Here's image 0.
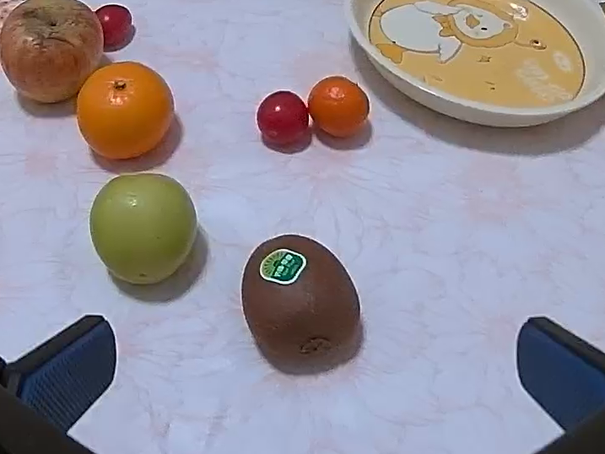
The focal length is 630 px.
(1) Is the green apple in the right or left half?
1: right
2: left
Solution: 2
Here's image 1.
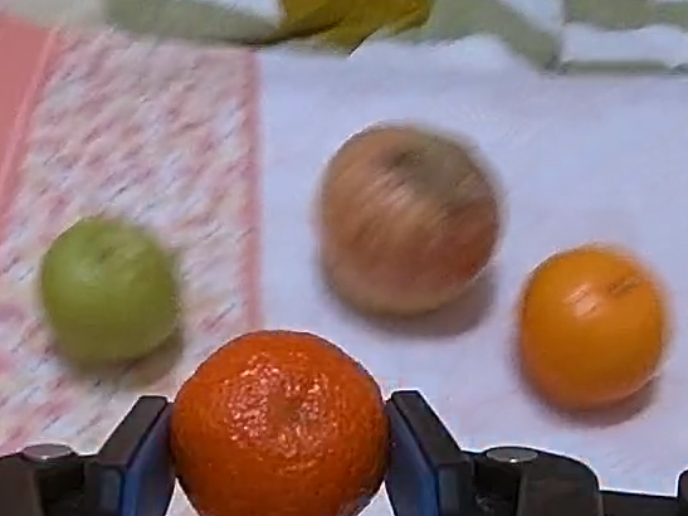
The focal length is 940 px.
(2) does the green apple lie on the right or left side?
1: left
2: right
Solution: 1
